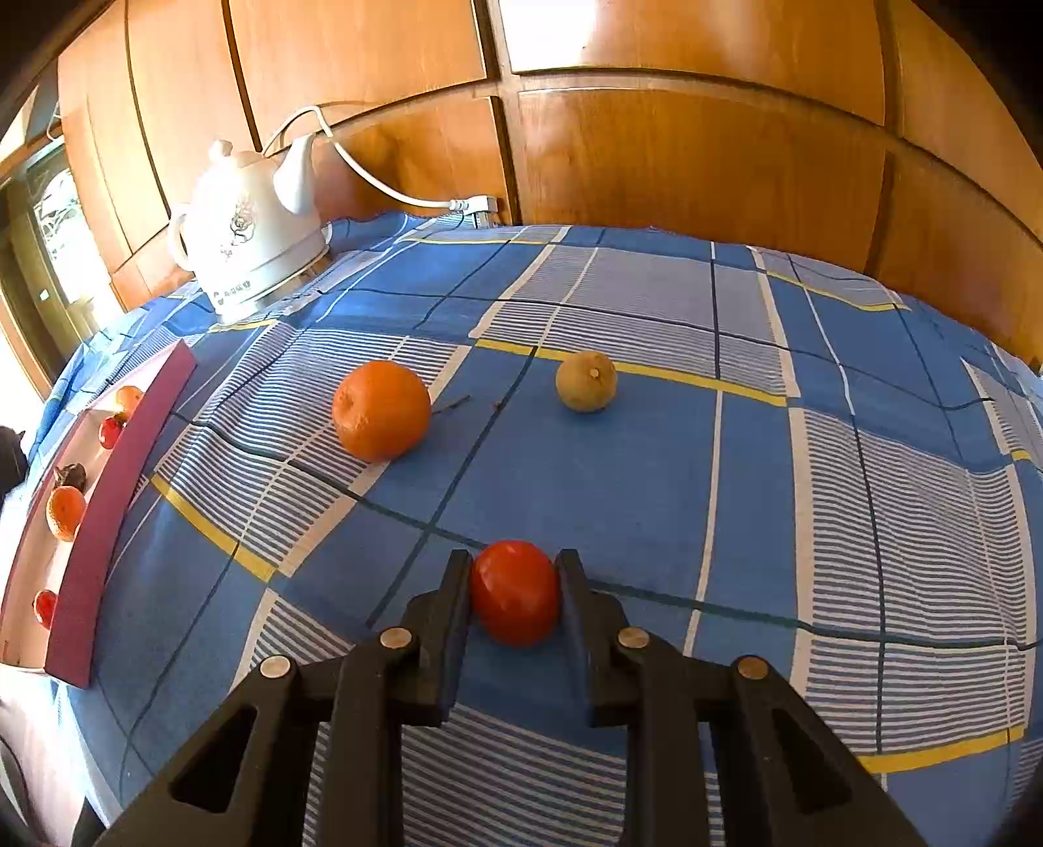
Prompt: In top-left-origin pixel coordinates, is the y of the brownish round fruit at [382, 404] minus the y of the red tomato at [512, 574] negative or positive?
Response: negative

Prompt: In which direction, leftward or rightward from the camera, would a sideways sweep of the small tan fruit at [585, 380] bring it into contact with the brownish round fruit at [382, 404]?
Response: leftward

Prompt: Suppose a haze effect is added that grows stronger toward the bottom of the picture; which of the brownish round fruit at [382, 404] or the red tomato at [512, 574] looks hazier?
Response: the red tomato

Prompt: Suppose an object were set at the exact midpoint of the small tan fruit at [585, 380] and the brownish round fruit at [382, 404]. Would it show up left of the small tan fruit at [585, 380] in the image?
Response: yes

